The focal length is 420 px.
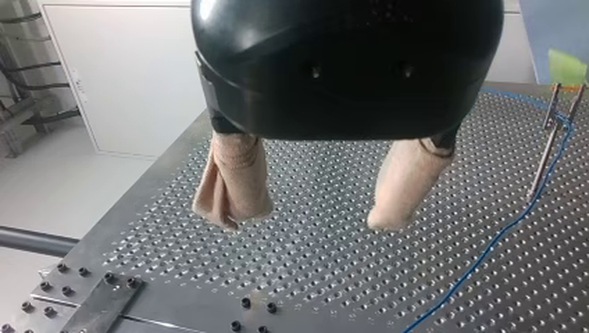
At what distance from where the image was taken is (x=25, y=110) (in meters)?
2.259

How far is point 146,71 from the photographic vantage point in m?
1.773

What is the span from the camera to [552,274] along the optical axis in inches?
19.12

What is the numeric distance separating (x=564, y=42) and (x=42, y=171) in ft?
7.112

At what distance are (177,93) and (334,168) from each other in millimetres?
1307

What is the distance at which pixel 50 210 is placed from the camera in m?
1.816

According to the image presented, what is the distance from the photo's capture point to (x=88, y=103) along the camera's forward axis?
1.959 metres

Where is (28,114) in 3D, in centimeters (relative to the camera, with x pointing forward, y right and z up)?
(227.9, -145.8, 35.1)

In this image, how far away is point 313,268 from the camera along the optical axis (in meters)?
0.508

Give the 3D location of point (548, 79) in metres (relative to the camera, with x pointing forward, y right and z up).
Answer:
(0.919, 0.540, 0.217)

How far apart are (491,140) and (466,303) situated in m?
0.363

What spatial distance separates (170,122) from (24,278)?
0.830 m

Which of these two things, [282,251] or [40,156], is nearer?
[282,251]

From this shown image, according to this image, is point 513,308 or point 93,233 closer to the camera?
point 513,308

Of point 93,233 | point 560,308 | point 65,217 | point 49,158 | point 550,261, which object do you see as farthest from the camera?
point 49,158

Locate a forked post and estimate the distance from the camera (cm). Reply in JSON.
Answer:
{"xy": [552, 135], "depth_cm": 55.0}

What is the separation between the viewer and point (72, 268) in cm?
52.4

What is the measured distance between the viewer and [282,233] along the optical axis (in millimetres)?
559
